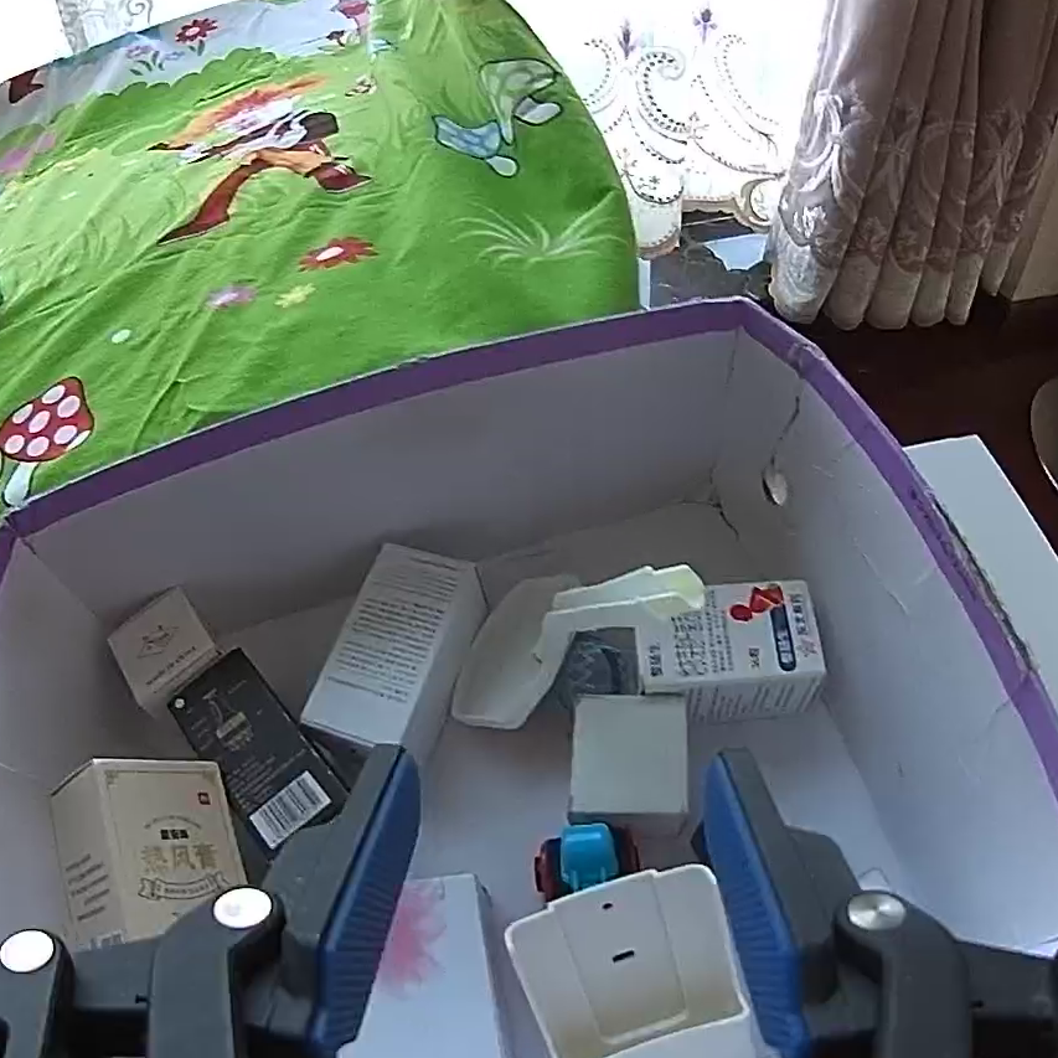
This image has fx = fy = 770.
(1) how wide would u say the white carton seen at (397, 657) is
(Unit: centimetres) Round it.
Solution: 5
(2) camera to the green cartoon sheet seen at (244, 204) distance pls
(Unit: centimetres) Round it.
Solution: 36
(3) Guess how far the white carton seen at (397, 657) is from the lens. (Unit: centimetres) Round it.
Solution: 28
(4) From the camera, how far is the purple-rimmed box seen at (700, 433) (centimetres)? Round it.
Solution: 32
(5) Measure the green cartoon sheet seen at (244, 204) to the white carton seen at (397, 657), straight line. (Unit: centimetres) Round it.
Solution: 27
